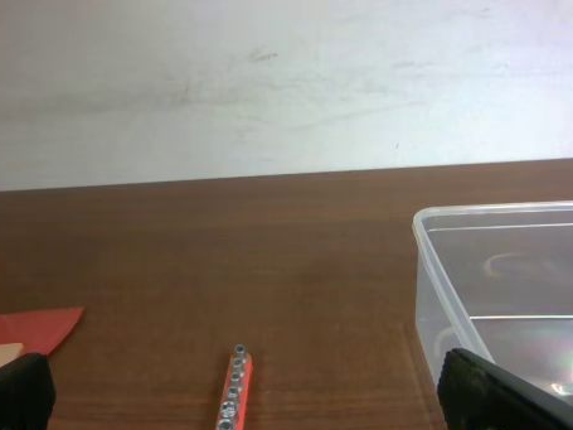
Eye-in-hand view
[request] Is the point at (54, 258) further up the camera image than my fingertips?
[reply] yes
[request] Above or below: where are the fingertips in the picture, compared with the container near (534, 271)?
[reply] below
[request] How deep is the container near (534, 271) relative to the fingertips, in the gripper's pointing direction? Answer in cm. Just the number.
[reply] 19
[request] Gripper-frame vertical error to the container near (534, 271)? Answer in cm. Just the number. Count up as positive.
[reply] -9
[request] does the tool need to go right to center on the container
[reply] yes
